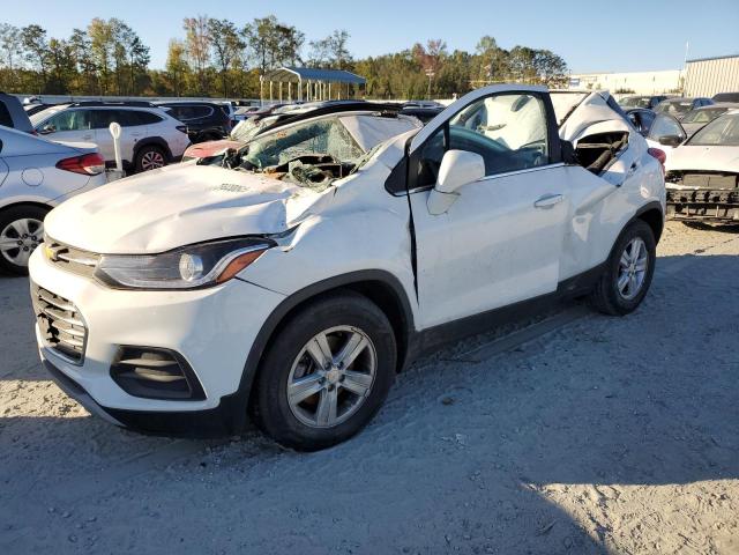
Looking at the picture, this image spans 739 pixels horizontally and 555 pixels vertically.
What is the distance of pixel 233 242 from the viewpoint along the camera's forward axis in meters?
2.63

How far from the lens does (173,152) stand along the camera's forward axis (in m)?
14.1

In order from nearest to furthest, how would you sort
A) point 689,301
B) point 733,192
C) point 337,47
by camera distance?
1. point 689,301
2. point 733,192
3. point 337,47

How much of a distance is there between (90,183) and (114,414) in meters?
4.32

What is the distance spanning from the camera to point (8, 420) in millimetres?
3340

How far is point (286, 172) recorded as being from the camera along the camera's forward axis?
3555 mm

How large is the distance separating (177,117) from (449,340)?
57.1 ft

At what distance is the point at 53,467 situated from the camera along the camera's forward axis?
2.92 meters

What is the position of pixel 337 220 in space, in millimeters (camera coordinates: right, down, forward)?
(-151, -272, 2873)

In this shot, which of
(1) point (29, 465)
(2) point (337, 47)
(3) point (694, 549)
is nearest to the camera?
(3) point (694, 549)

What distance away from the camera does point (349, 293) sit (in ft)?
9.74

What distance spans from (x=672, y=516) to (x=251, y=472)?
6.27 ft

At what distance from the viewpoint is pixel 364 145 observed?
379 cm

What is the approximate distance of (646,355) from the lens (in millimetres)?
4246

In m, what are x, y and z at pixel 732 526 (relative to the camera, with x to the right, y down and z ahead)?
(1.56, 1.07, 2.59)

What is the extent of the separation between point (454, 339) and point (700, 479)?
1.39 meters

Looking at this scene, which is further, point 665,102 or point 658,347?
point 665,102

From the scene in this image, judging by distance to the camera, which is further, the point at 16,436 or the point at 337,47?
the point at 337,47

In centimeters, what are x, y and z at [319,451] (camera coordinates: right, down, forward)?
(-25, 87, 304)

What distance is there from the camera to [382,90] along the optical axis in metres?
66.8

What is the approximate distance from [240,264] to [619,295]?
3411 mm

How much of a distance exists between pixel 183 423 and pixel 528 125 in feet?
9.42
